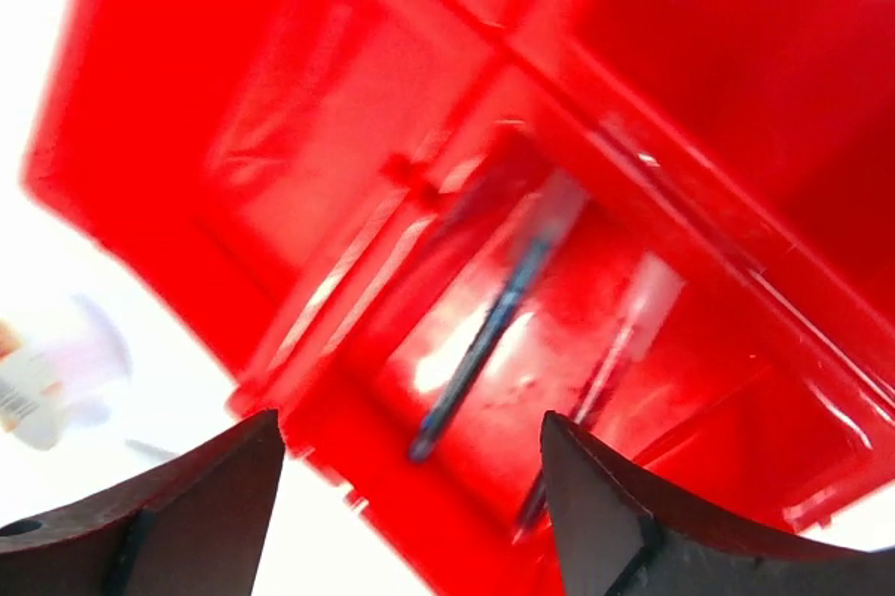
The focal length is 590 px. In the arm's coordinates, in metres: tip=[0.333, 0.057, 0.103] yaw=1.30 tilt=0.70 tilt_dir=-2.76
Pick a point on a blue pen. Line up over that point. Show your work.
Blue pen: at (479, 350)
Spot straight below the gripper: (523, 334)
Offset right in the picture: about -0.015 m
Offset up in the picture: about -0.006 m
Picture right, in the arm's axes = (cos(yaw), sin(yaw)) = (cos(1.30), sin(1.30)) = (0.267, 0.964)
Picture up, in the arm's axes = (-sin(yaw), cos(yaw)) = (-0.964, 0.267)
Move = offset right * picture right + offset up * picture up = -0.015 * (0.267, 0.964) + (-0.006) * (-0.964, 0.267) = (0.002, -0.016) m
Goal = tip + move = (0.333, 0.057) + (0.002, -0.016) = (0.335, 0.041) m
Distance to move = sqrt(0.002^2 + (-0.016)^2) = 0.016 m
Already lined up (within 0.02 m)? 0.016 < 0.02, so yes
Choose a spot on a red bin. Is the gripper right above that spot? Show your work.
Red bin: at (390, 164)
Spot straight below the gripper: (523, 334)
Offset right in the picture: about -0.010 m
Offset up in the picture: about 0.064 m
Picture right, in the arm's axes = (cos(yaw), sin(yaw)) = (cos(1.30), sin(1.30)) = (0.267, 0.964)
Picture up, in the arm's axes = (-sin(yaw), cos(yaw)) = (-0.964, 0.267)
Move = offset right * picture right + offset up * picture up = -0.010 * (0.267, 0.964) + 0.064 * (-0.964, 0.267) = (-0.064, 0.007) m
Goal = tip + move = (0.333, 0.057) + (-0.064, 0.007) = (0.269, 0.064) m
Distance to move = sqrt((-0.064)^2 + 0.007^2) = 0.064 m
Lined up (within 0.02 m)? 0.064 >= 0.02, so no
